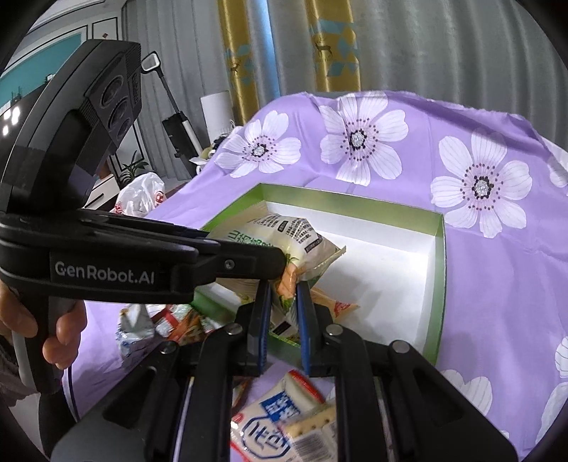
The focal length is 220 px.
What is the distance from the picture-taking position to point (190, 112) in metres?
1.305

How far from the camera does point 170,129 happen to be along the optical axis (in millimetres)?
1101

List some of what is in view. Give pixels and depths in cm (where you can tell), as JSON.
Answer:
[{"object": "cracker pack", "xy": [312, 430]}, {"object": "orange packet", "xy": [337, 304], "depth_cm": 19.8}]

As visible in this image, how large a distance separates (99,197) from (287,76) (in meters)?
1.893

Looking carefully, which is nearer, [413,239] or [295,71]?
[413,239]

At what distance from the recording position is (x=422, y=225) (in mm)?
234

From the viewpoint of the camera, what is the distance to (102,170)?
59.74 inches

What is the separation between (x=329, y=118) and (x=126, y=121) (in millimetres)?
445

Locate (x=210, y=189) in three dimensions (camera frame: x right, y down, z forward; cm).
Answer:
(-18.2, -10.2, 50.1)

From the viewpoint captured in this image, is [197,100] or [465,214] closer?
[465,214]

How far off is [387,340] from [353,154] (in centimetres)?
41.1

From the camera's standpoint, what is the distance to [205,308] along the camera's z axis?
7.83 inches

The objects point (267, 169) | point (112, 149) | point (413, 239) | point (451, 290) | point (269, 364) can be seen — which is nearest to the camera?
point (112, 149)

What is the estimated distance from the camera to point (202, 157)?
2.311 feet

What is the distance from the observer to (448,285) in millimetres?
210

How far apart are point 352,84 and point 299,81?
0.257m

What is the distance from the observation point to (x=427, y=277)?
218mm

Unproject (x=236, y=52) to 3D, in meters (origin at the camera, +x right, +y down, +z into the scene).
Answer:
(-0.264, -0.978, 0.863)
